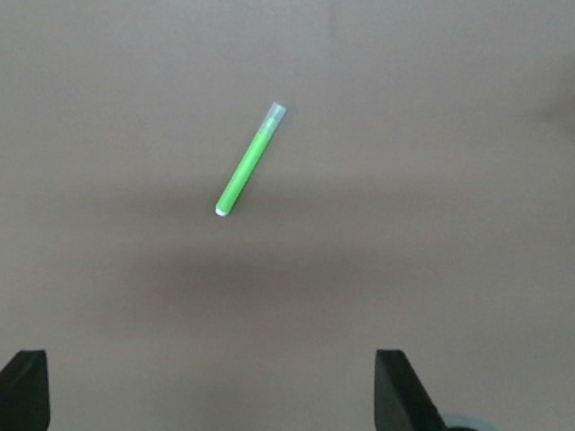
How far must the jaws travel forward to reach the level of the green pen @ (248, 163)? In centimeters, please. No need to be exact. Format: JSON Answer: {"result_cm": 42}
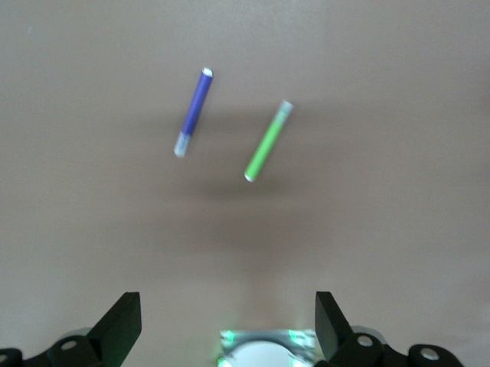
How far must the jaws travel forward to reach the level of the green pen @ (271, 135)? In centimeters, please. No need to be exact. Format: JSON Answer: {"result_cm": 29}
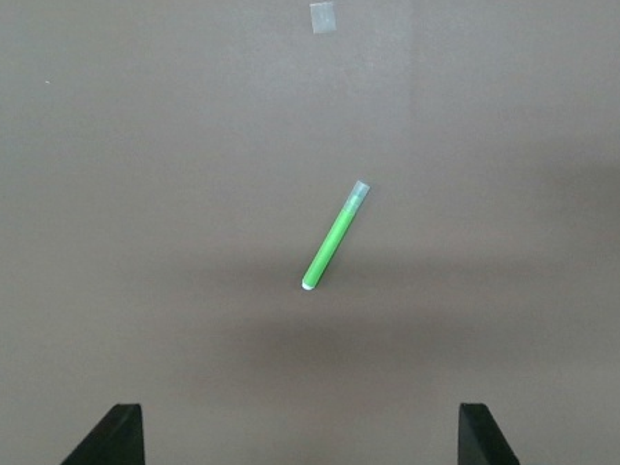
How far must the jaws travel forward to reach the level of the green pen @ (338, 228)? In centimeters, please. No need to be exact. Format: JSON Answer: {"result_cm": 42}
